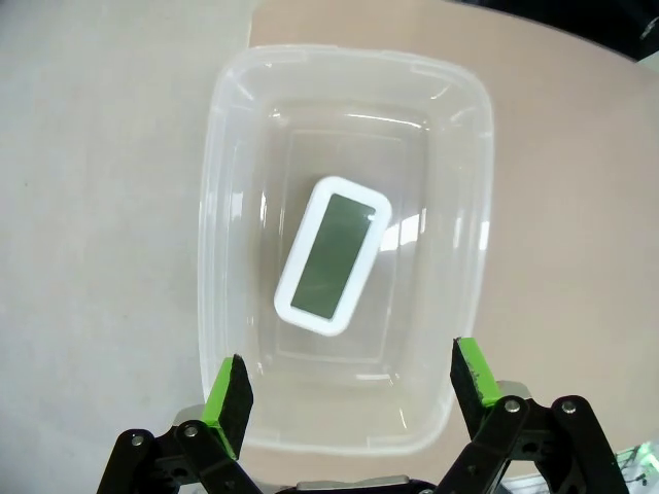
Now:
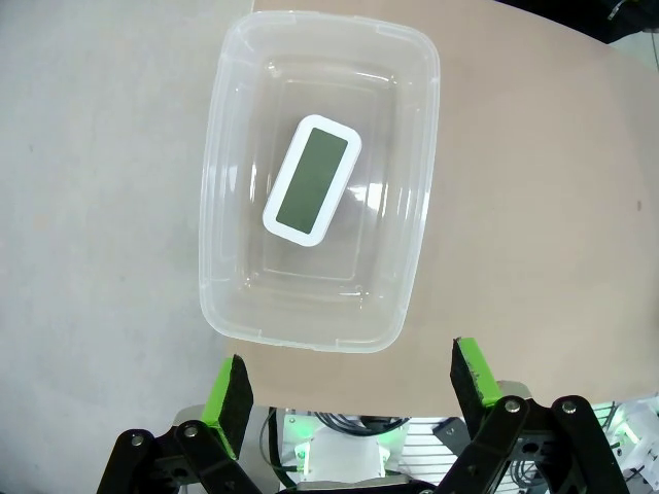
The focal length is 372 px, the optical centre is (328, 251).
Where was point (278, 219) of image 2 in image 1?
[293, 304]
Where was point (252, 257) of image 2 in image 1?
[264, 339]
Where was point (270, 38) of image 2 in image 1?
[274, 80]
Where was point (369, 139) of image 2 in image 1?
[398, 200]
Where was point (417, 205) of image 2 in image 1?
[464, 291]
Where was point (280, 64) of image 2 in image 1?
[287, 110]
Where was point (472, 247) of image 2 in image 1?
[513, 315]
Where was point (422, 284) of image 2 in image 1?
hidden
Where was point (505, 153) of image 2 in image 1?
[550, 206]
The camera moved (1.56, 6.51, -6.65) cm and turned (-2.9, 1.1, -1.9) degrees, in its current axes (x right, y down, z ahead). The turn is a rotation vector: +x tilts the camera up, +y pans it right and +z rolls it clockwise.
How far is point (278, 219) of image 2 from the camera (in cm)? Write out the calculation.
Same point in image 1: (293, 304)
Lens distortion: small
Corrected for the turn = (293, 304) rotated by (2.9, -1.1, 1.9) degrees = (285, 284)
Shift in y = 284 − 219 = 65 px
Pixels from centre = 284 − 251 = 33 px
Depth = (focal length × move down − pixels from centre × move ahead) ÷ shift = (372 × 6.51 − 33 × (-6.65)) ÷ 65 = (2421.72 − (-219.45)) ÷ 65 = 2641.17 ÷ 65 = 40.6 cm
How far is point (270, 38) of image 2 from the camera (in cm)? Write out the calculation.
Same point in image 1: (274, 80)
Lens distortion: too large to triangulate
Depth by eye ≈ 33.6 cm
